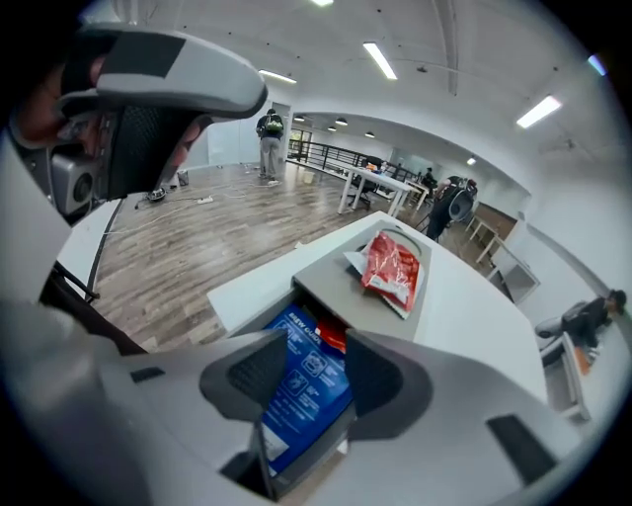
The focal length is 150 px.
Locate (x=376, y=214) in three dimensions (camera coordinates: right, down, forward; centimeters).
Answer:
(21.0, -14.8, 50.0)

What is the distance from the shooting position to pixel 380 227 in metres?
0.251

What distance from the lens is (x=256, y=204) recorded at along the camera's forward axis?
204.5 centimetres

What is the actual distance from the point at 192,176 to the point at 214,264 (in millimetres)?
3376

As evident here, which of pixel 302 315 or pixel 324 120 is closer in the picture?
pixel 302 315

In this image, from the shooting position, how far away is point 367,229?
0.234m

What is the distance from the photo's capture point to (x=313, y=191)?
115.75 inches

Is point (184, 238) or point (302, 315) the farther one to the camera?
point (184, 238)

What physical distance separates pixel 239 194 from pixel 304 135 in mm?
4606

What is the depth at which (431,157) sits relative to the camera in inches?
148.30

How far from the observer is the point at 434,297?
246 mm

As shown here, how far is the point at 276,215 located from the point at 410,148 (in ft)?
17.701

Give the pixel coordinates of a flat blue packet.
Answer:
[305, 395]

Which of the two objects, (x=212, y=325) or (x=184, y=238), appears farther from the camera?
(x=184, y=238)

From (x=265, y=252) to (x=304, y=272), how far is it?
4.234ft

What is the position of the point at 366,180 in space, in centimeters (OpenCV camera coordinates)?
(89.7, -139.7, 248.4)

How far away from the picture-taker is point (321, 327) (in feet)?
0.403

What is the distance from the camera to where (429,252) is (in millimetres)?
225
